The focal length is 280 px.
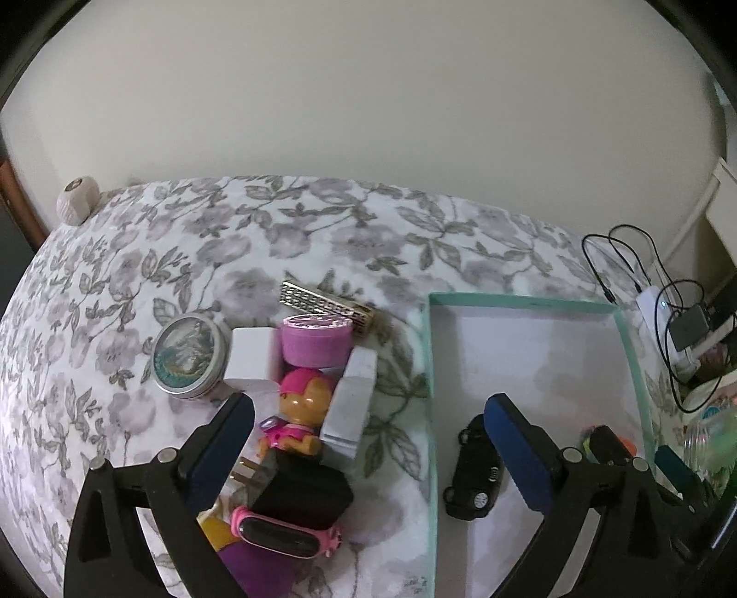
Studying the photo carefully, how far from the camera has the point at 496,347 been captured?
0.728ft

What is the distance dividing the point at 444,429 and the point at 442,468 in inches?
1.13

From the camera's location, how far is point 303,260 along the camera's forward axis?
0.268 metres

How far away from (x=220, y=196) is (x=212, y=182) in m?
0.056

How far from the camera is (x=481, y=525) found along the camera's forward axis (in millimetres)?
148

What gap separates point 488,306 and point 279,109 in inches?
14.26

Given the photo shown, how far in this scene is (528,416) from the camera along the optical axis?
0.191m

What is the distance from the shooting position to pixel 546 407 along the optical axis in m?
0.194

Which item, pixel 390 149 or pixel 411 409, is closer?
pixel 411 409

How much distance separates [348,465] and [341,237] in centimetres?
21.6

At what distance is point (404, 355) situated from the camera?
21.9 cm

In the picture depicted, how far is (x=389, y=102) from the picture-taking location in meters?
0.277

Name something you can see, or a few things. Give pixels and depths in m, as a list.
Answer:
- tray (429,368): 0.184 m

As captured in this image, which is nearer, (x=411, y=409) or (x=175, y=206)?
(x=411, y=409)

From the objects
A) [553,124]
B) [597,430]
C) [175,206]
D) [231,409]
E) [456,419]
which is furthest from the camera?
[175,206]

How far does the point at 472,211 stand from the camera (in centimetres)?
32.0

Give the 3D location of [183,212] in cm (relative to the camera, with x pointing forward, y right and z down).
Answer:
(31.7, -25.9, -14.7)

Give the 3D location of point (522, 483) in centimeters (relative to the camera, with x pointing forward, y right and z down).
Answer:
(7.0, 5.1, 5.5)
